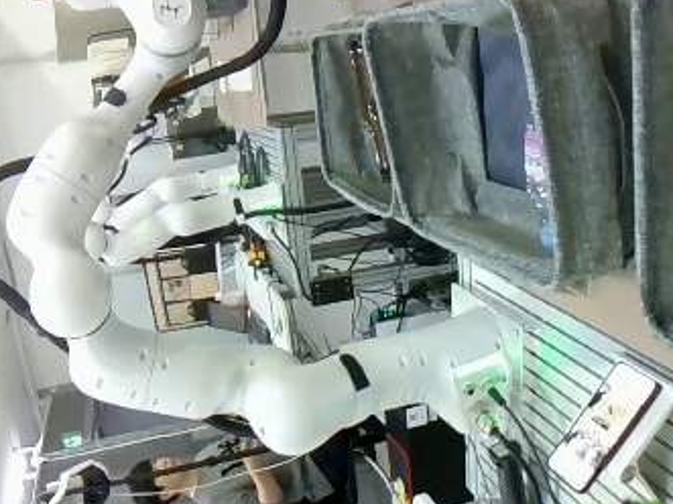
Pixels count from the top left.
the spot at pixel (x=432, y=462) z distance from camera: 2320 mm.
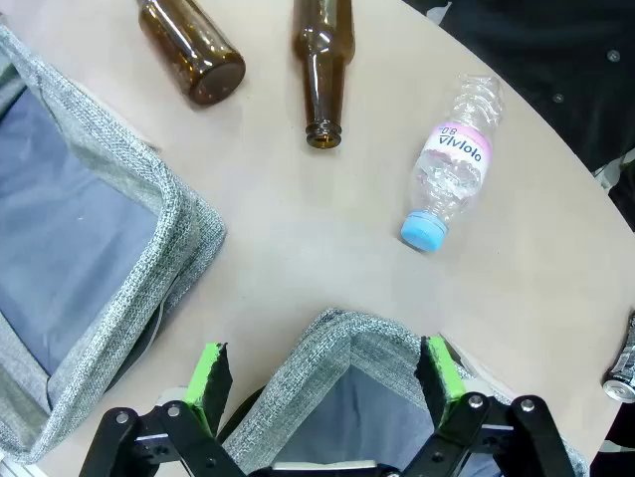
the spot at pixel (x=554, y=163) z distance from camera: 327 mm.
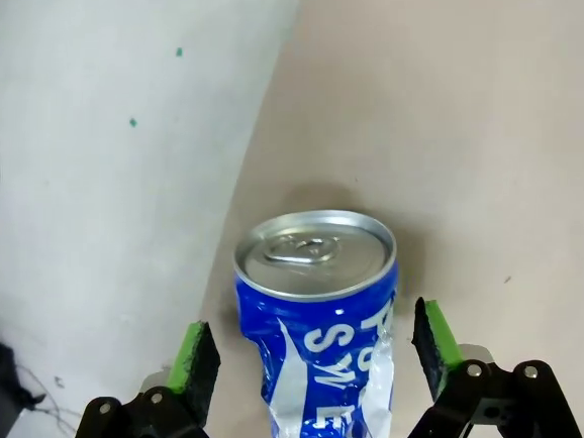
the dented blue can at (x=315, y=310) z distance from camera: 96 mm.
